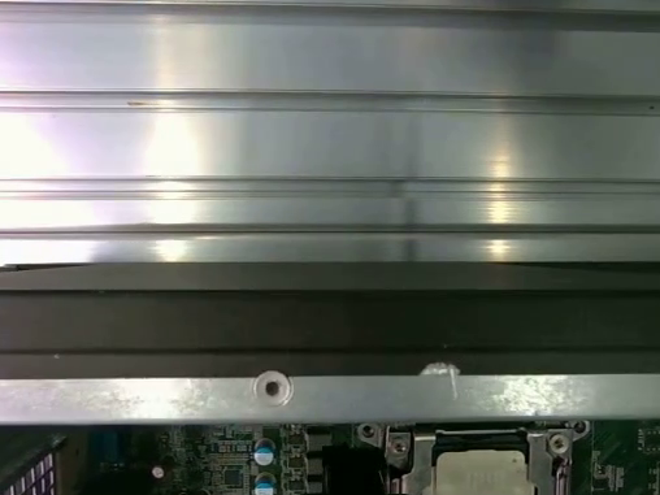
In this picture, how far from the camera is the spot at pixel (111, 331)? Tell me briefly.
About 70 mm from the camera.
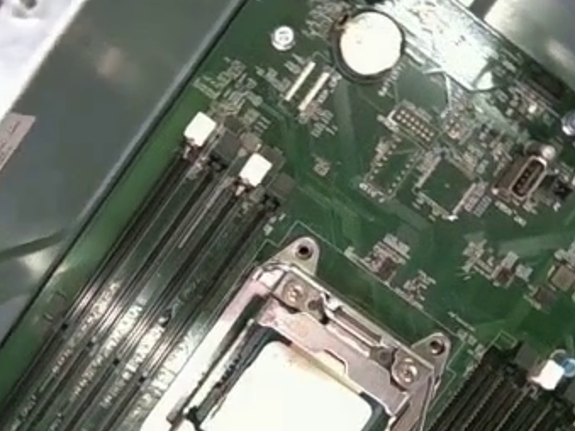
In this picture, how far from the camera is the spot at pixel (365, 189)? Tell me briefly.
About 227 mm from the camera.
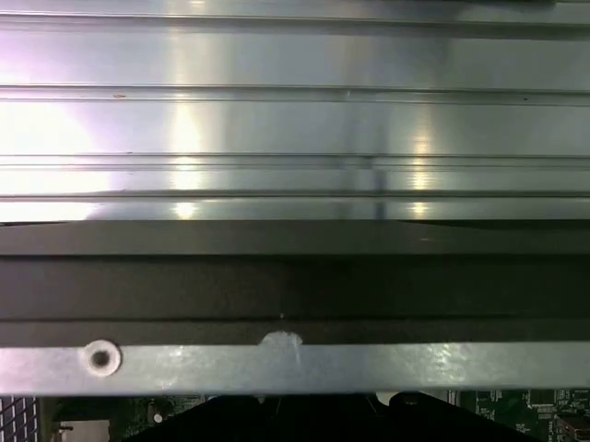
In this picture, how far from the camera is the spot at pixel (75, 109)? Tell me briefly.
About 204 mm from the camera.
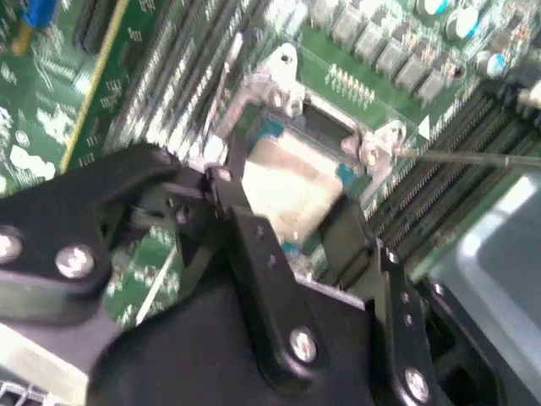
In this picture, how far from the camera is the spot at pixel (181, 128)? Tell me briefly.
About 145 mm from the camera.
